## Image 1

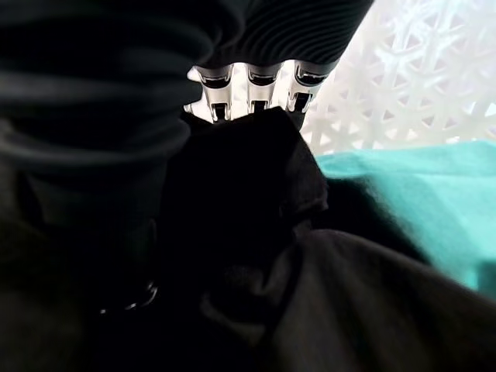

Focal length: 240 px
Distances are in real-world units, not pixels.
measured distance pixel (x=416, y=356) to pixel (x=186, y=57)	13 cm
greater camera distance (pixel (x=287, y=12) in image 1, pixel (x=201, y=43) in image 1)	pixel (x=287, y=12) in image 1
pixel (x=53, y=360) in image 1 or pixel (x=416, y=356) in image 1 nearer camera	pixel (x=53, y=360) in image 1
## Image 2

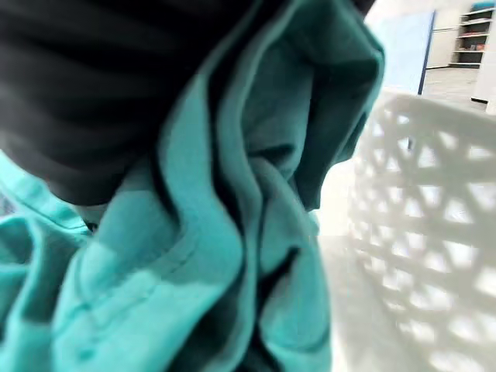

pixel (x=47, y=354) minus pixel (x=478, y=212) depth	-4 cm
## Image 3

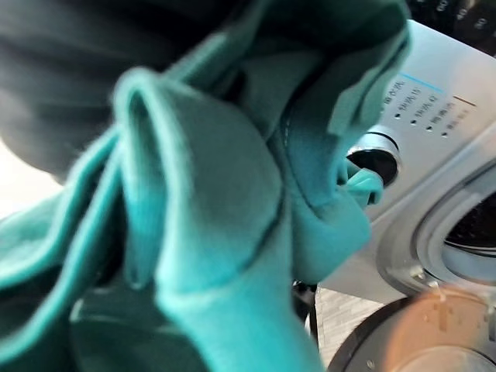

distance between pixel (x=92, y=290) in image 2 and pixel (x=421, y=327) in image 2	17 cm
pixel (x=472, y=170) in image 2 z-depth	11 cm
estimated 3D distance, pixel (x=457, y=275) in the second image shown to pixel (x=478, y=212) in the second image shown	3 cm
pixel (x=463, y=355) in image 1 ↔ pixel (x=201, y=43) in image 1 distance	13 cm
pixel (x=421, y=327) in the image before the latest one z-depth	14 cm
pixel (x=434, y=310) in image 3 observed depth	36 cm
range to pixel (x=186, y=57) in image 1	6 cm
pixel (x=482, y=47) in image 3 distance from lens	18 cm
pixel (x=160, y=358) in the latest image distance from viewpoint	7 cm
